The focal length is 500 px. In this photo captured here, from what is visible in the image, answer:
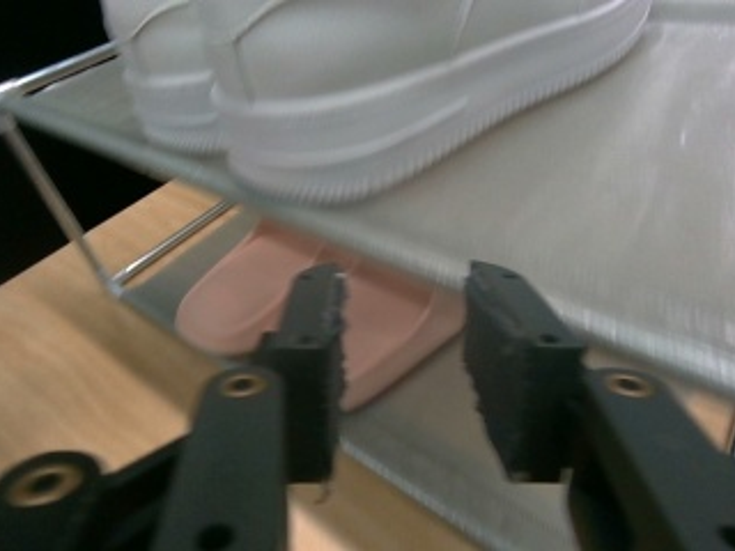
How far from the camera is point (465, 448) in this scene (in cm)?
30.5

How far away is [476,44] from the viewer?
19.2cm

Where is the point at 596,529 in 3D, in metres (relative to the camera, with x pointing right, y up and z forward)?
(0.030, -0.034, 0.066)

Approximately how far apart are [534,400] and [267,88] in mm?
135

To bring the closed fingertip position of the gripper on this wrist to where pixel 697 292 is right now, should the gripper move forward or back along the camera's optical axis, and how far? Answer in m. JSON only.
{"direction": "forward", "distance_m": 0.022}

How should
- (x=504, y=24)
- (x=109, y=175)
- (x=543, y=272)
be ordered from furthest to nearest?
(x=109, y=175) → (x=504, y=24) → (x=543, y=272)

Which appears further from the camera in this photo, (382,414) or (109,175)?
(109,175)

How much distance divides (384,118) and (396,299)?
0.201 meters

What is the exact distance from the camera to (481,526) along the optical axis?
0.884 feet

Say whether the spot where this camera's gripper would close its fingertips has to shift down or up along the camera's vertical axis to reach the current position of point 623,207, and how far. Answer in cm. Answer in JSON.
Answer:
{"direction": "up", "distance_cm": 2.9}

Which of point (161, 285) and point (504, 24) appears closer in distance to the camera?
point (504, 24)

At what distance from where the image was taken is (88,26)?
95.1 cm

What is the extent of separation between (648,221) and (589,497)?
0.118 m

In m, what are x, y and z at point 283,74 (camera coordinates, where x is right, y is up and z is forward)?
(-0.028, 0.066, 0.163)

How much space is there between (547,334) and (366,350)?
262 mm

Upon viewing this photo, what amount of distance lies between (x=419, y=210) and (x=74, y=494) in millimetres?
142

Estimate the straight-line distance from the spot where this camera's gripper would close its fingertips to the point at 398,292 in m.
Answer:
0.258

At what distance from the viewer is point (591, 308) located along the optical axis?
0.438 ft

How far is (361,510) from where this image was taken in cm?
28.8

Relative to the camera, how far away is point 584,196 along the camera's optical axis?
6.87 inches

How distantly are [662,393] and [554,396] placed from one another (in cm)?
1.4

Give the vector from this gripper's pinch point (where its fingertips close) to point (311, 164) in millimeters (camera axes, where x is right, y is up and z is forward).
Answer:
(-28, 46, 65)

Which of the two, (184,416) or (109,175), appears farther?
(109,175)

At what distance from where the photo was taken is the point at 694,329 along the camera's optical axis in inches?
4.92

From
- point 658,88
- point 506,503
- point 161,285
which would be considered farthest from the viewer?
point 161,285

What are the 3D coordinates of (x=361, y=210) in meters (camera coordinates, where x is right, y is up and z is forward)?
(-0.002, 0.024, 0.183)

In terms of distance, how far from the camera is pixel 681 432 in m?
0.062
